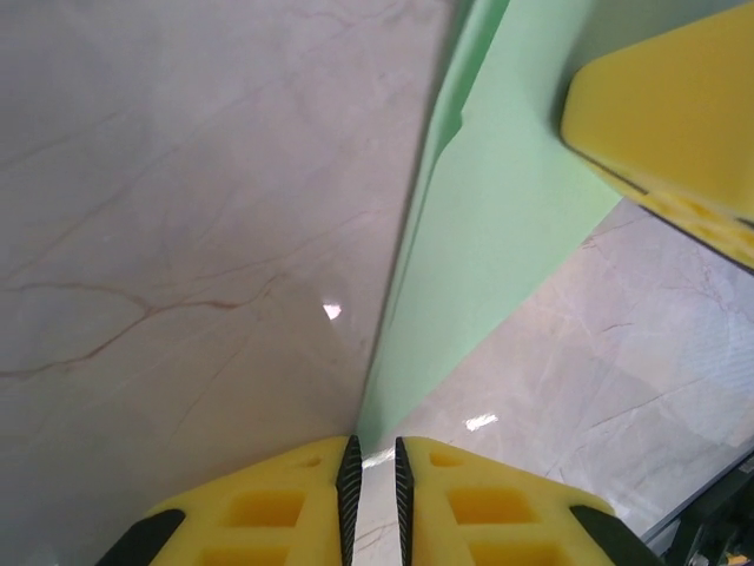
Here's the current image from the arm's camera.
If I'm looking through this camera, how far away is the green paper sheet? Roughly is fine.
94 mm

